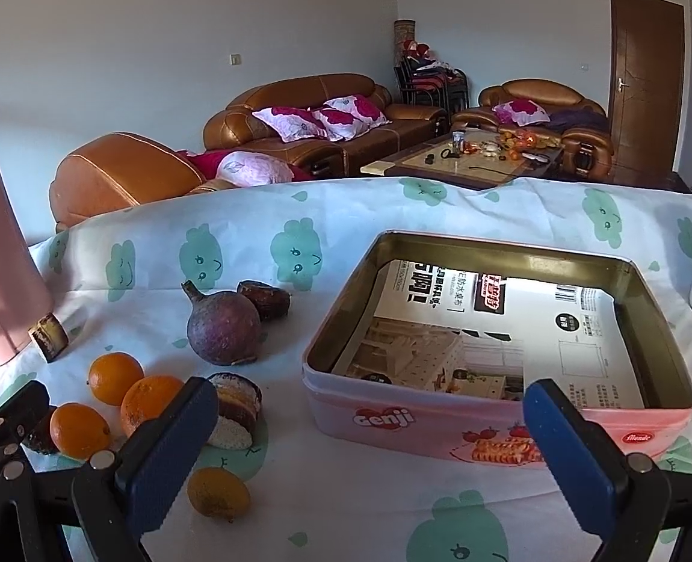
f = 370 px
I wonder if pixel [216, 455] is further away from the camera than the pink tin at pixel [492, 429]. Yes.
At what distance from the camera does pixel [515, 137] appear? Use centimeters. 190.5 cm.
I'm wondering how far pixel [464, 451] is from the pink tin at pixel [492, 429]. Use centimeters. 2.3 cm.
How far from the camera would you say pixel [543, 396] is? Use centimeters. 8.7 cm.
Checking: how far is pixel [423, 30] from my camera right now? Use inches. 145.9 in.
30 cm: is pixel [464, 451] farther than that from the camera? No.
